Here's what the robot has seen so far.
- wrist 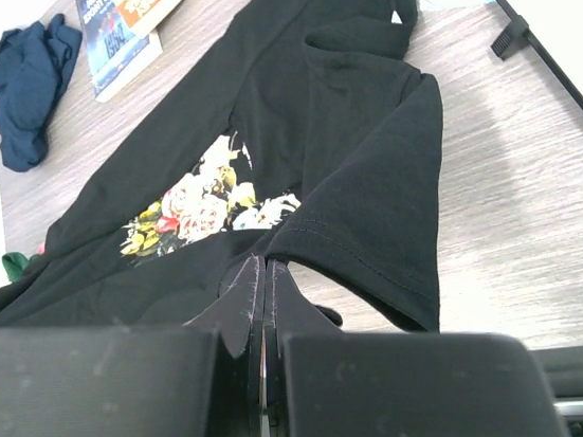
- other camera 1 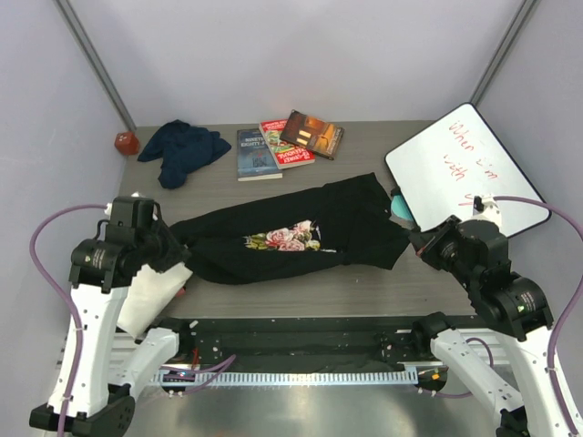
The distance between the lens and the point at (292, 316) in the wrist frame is 9.0 centimeters.
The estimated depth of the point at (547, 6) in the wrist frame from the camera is 30.8 centimeters.
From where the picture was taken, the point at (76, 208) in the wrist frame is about 61.7 centimeters away.
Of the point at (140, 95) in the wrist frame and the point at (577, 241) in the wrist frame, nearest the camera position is the point at (577, 241) in the wrist frame.
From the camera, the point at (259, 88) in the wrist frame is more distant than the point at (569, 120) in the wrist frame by 14.5 centimeters.
